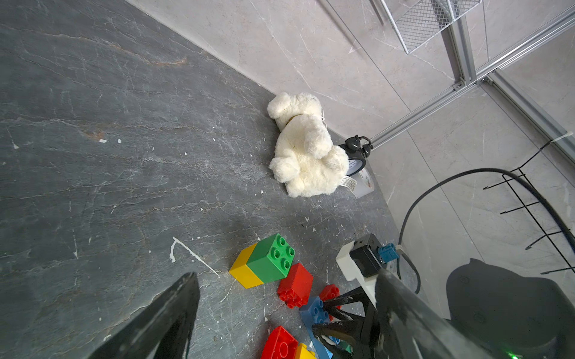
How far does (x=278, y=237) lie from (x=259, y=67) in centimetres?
44.4

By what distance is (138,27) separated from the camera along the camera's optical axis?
33.3cm

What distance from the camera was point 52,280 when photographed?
15.6 cm

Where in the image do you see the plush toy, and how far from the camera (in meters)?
(306,149), 0.337 meters

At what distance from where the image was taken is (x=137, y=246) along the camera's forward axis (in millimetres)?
201

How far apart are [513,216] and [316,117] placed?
0.663 metres

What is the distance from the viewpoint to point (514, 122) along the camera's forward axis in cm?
63.1

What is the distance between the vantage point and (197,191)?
272mm

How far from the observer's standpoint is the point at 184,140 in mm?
294

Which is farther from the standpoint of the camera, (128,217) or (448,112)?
(448,112)

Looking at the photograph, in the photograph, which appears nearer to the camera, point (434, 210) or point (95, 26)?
point (95, 26)

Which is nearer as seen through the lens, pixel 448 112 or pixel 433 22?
pixel 433 22

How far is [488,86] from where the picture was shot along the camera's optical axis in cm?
69.1

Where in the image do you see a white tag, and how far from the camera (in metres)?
(349, 183), 0.406 metres

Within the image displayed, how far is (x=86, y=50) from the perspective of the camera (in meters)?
0.257

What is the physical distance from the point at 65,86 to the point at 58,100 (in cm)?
2.0

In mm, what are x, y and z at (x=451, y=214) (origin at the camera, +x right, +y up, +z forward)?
(570, -140, 698)

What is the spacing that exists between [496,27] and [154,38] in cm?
87.3

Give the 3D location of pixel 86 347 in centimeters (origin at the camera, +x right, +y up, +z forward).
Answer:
(-15.2, -12.5, 15.3)
